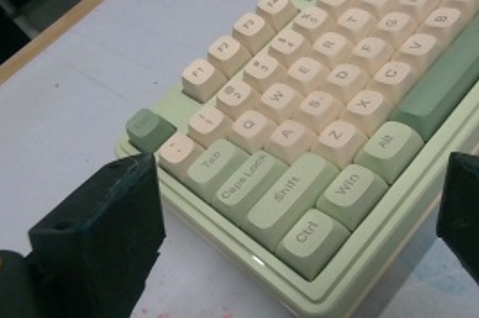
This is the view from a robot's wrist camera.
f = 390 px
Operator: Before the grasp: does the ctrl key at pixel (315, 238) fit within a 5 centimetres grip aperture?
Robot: Yes
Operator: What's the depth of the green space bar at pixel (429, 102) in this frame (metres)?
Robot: 0.150 metres
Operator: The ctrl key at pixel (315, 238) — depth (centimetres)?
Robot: 13.4 centimetres
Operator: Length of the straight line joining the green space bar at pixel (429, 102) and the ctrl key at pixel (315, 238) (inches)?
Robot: 2.8 inches
